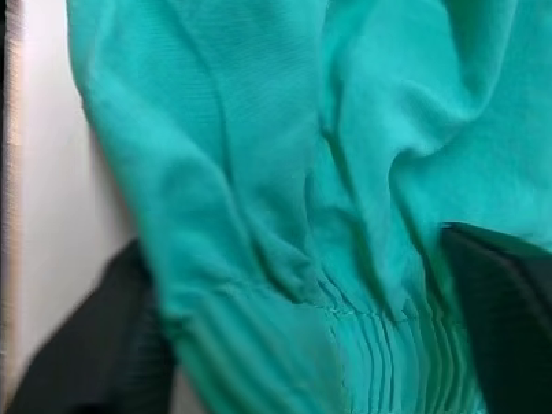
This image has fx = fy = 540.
depth of the point at (412, 333) - 10 centimetres.
the point at (232, 163) depth (from camera) - 9 centimetres.
deeper object, the point at (215, 191) vs the point at (491, 119) - The point at (491, 119).
the point at (151, 292) range from camera - 8 centimetres.
d(the point at (491, 119), the point at (412, 333)) - 4 centimetres.
3D distance between the point at (215, 191) and the point at (386, 235) - 3 centimetres.
depth of the point at (386, 235) - 10 centimetres.
estimated depth of the point at (104, 41) - 8 centimetres.
